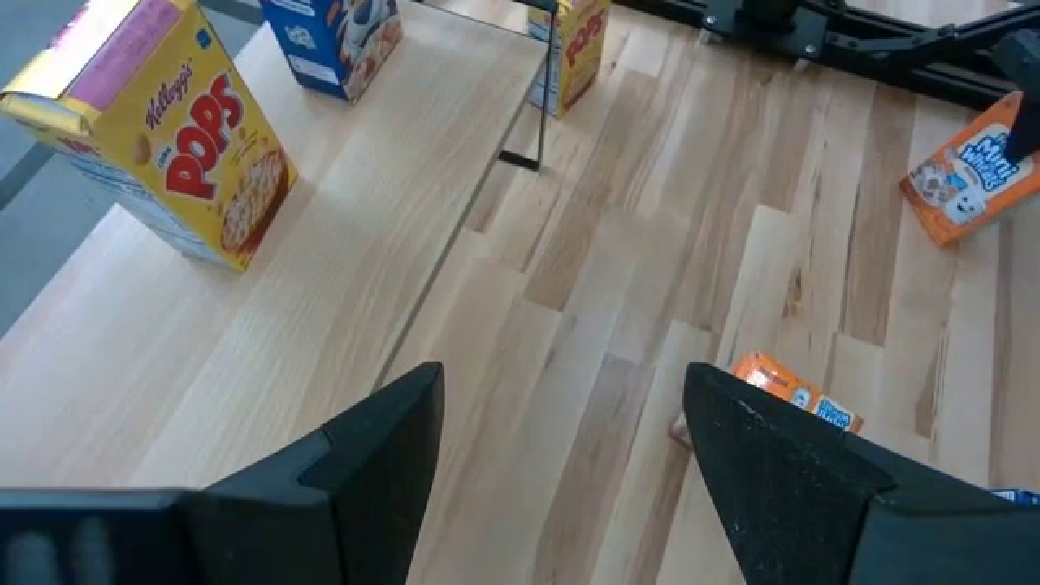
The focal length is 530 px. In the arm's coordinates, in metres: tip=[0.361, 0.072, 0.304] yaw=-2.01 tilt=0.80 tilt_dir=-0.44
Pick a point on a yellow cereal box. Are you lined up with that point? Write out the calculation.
Yellow cereal box: at (132, 96)
Going straight down, the gripper lands at: (537, 504)
Gap right in the picture ≈ -0.162 m
Gap up in the picture ≈ 0.125 m
Picture right, in the arm's axes = (cos(yaw), sin(yaw)) = (cos(-2.01), sin(-2.01)) = (-0.425, -0.905)
Picture up, in the arm's axes = (-sin(yaw), cos(yaw)) = (0.905, -0.425)
Move = gap right · picture right + gap up · picture up = -0.162 · (-0.425, -0.905) + 0.125 · (0.905, -0.425) = (0.182, 0.093) m
Goal = tip + move = (0.361, 0.072) + (0.182, 0.093) = (0.543, 0.165) m
Length of the move = √(0.182² + 0.093²) = 0.204 m
Lined up (within 0.02 m)? 0.204 ≥ 0.02, so no
